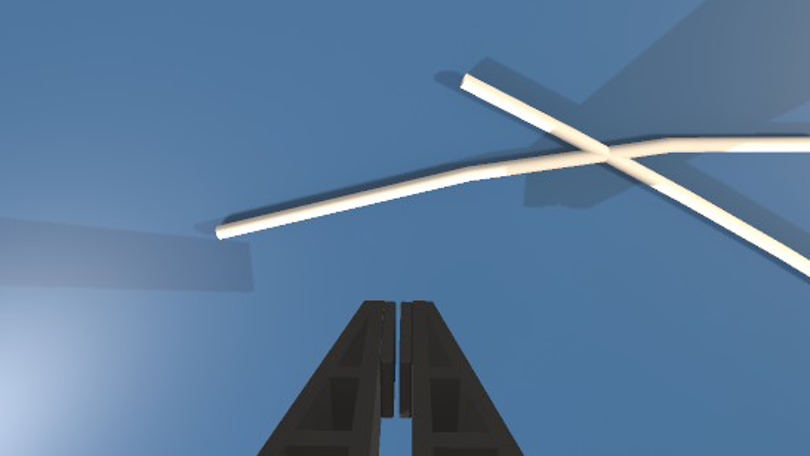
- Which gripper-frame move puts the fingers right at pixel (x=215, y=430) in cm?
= left by 5.5, then down by 5.3, then forward by 2.4
